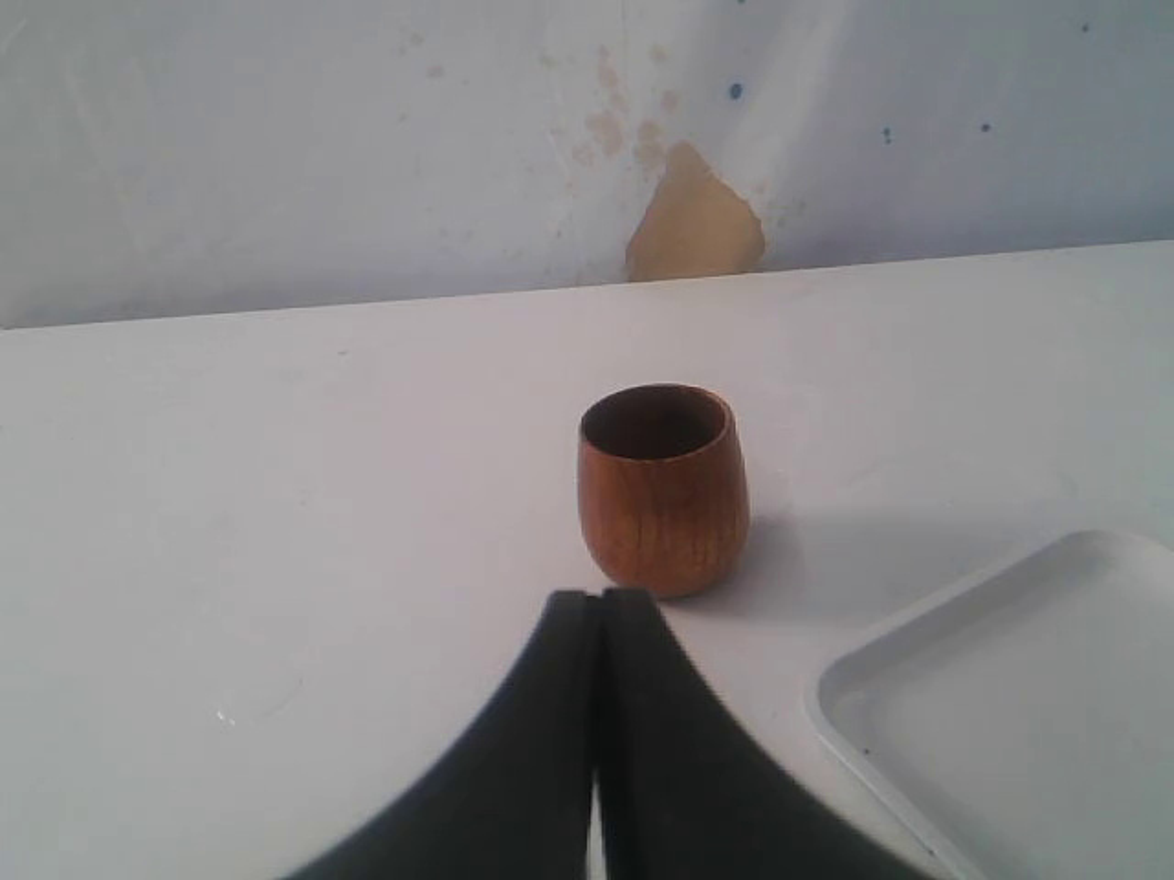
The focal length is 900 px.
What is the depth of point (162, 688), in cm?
39.1
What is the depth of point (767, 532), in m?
0.431
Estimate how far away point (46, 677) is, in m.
0.406
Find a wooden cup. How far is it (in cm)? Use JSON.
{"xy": [661, 484], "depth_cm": 35.9}
